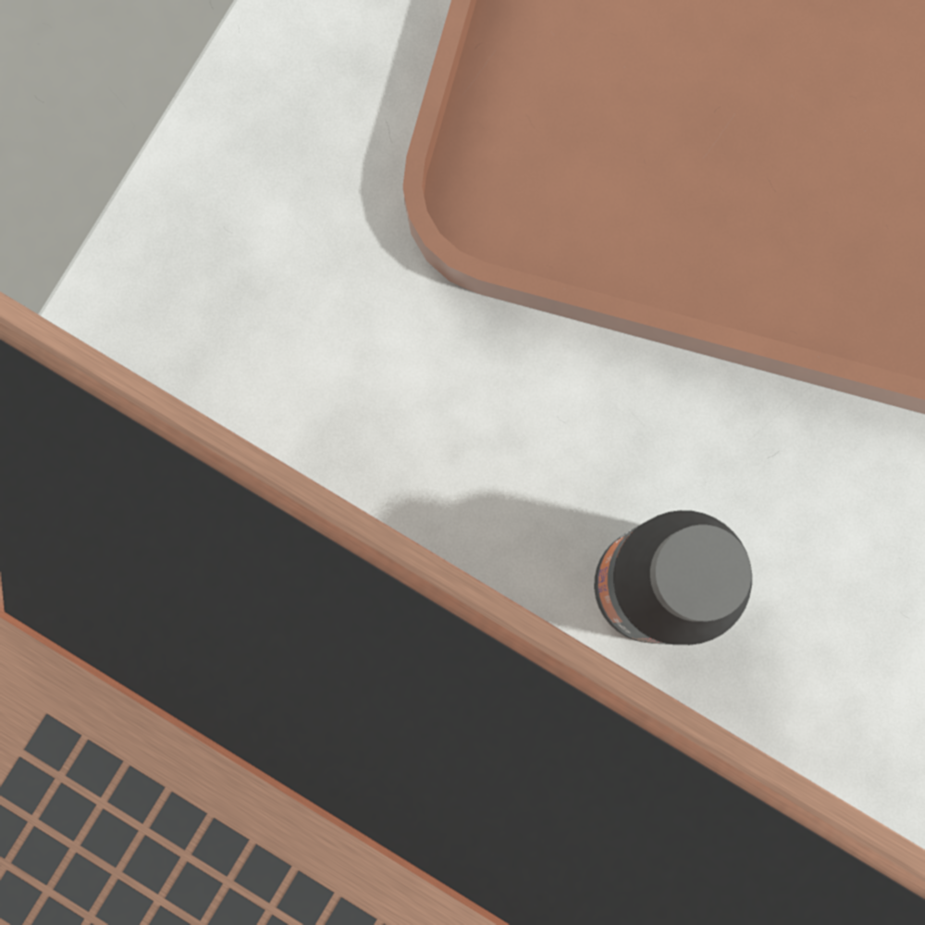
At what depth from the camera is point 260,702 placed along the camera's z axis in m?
0.49

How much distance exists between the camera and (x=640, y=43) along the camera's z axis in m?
0.59

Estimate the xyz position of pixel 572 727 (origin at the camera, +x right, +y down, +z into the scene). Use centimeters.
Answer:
(3.0, 7.2, 39.1)

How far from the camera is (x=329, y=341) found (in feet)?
1.91

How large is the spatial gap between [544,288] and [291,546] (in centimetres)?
20.8

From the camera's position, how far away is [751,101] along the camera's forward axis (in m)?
0.59

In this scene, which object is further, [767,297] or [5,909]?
[767,297]

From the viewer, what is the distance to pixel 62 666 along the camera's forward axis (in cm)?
55.5

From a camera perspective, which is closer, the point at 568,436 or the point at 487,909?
the point at 487,909

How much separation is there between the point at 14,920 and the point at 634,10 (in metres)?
0.44

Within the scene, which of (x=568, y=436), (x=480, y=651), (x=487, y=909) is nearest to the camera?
(x=480, y=651)

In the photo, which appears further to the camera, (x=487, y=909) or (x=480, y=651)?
(x=487, y=909)

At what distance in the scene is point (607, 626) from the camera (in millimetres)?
569

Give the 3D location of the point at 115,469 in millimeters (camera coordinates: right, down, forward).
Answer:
(-99, 2, 409)

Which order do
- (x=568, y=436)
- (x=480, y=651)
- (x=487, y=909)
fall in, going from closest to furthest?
1. (x=480, y=651)
2. (x=487, y=909)
3. (x=568, y=436)

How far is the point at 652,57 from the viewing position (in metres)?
0.59

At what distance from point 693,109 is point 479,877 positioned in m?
0.32

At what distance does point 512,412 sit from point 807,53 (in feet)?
0.63

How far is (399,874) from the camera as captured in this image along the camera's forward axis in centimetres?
54.7

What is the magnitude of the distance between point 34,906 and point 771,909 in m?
0.28

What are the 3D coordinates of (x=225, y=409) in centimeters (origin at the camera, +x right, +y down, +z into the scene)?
(-9.6, -2.1, 57.9)

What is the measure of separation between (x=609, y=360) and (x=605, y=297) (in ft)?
0.10

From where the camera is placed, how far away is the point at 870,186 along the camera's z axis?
1.927 ft
